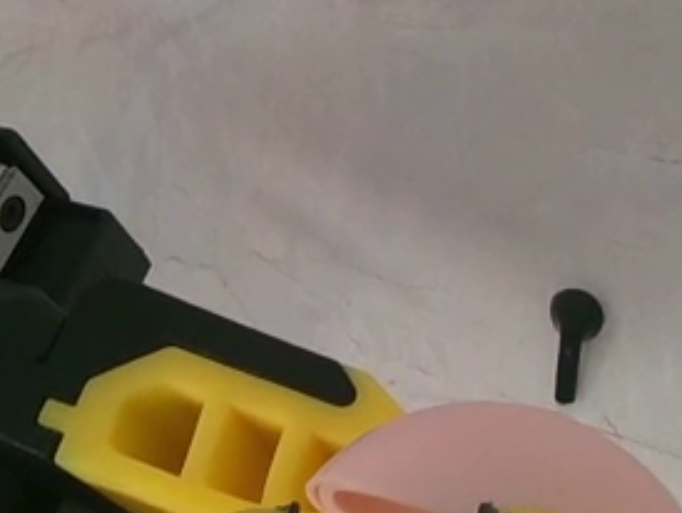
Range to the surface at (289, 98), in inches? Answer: 14.8
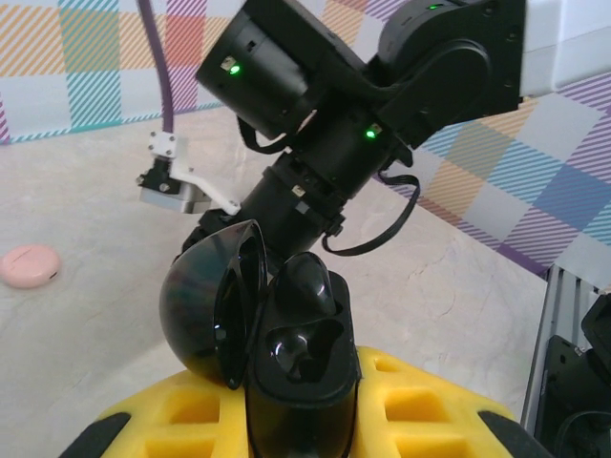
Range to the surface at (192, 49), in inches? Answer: 28.2
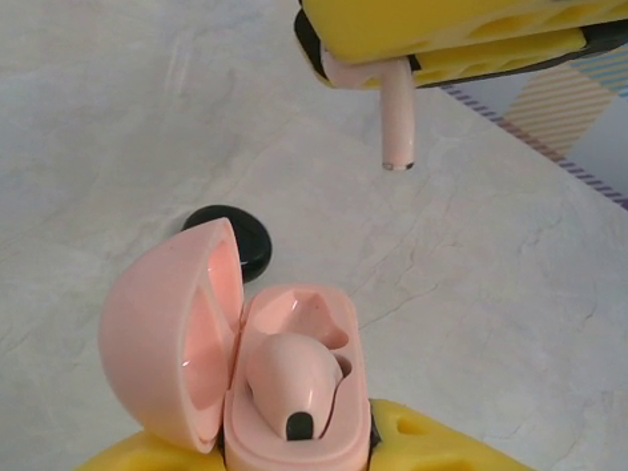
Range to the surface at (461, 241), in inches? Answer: 15.4
